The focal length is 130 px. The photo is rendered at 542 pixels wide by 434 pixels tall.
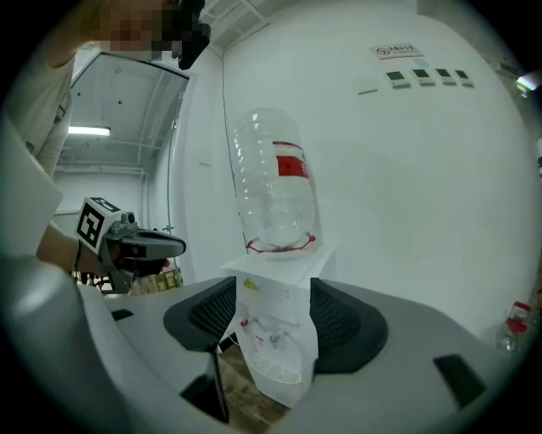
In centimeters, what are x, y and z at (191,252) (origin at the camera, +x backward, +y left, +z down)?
(-69.4, 48.8, 21.8)

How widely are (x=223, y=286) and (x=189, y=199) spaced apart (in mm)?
816

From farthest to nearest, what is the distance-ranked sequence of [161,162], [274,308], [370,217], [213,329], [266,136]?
[161,162] → [370,217] → [266,136] → [274,308] → [213,329]

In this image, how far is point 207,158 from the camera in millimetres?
825

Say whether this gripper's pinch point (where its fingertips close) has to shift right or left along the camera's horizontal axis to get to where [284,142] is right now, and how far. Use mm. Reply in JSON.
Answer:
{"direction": "right", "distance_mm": 42}

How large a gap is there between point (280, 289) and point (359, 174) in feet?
1.42

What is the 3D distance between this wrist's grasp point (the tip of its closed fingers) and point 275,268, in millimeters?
210

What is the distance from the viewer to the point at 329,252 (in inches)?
15.11

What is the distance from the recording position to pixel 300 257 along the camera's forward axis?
0.35m

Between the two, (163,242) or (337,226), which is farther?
(337,226)

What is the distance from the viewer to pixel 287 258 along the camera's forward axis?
34.3 cm

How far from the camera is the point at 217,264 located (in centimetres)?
81.6

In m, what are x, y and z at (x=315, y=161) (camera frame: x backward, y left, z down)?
(-0.465, -0.171, -0.215)

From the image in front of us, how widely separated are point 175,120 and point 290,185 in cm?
104.8

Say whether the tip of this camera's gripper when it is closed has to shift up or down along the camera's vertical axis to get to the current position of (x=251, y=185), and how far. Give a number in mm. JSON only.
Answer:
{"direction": "up", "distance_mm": 139}

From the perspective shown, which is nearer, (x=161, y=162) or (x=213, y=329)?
(x=213, y=329)

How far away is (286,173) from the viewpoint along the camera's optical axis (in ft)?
1.01

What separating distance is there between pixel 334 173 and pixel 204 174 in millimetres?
806

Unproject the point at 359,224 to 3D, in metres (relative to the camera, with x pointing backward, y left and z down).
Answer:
(-0.390, -0.302, 0.027)

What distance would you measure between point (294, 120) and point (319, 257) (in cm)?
57.2

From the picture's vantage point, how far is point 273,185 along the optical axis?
31.6 centimetres

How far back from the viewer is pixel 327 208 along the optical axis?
17.77 inches

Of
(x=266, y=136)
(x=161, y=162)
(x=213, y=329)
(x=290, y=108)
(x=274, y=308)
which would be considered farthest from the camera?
(x=161, y=162)

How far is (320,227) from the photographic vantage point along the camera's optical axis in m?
0.47

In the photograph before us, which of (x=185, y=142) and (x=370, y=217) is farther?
(x=185, y=142)

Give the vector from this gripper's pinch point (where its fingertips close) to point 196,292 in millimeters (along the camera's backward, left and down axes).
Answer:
(45, 36, -9)

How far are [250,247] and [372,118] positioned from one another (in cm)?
63.1
